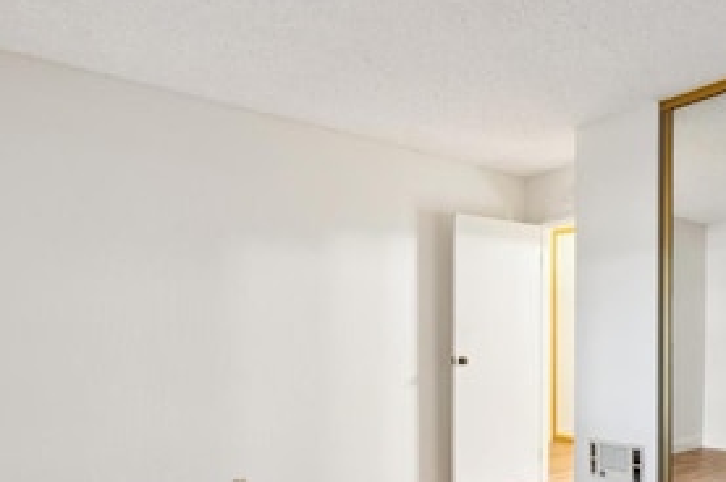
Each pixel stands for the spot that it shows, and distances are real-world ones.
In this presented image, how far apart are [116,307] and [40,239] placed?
0.42 metres

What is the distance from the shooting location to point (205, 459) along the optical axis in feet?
11.6

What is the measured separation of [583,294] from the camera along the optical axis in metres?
3.54

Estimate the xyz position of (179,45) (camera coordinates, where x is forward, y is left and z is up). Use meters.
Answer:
(3.20, 0.70, 0.80)

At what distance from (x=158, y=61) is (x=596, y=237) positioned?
233cm

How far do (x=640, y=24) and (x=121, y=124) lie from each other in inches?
99.2

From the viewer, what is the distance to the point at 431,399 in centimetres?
424

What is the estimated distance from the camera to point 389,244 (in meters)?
4.24

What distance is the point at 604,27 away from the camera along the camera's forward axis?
2538mm

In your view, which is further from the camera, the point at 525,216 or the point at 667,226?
the point at 525,216

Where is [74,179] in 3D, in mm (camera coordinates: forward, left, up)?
(3518, 1246, 240)

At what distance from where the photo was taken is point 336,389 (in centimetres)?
394

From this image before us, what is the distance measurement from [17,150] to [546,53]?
240cm

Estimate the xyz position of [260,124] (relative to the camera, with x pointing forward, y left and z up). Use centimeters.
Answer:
(396, 49, 62)

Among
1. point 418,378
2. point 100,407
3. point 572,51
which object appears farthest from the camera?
point 418,378

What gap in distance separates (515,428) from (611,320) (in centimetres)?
141

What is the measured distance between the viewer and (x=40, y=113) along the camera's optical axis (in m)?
3.50

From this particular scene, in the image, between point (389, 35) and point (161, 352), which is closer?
point (389, 35)

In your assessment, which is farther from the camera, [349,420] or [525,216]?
[525,216]

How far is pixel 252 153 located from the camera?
3912 millimetres

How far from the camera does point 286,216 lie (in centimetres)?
395

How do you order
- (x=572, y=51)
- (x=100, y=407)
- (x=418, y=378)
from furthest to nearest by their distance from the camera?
1. (x=418, y=378)
2. (x=100, y=407)
3. (x=572, y=51)

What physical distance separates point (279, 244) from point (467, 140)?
1325 mm
